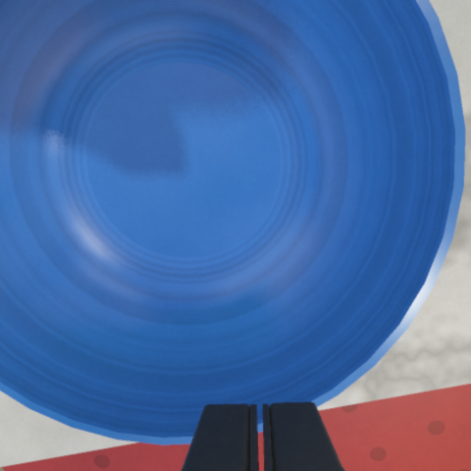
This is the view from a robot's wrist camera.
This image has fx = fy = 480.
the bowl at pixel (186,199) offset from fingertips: Left by 0.029 m, up by 0.023 m and forward by 0.120 m.
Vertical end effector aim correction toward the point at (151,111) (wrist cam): Up.
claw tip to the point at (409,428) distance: 0.165 m.
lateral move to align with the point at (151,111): Left by 0.042 m.
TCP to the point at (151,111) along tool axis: 0.121 m.
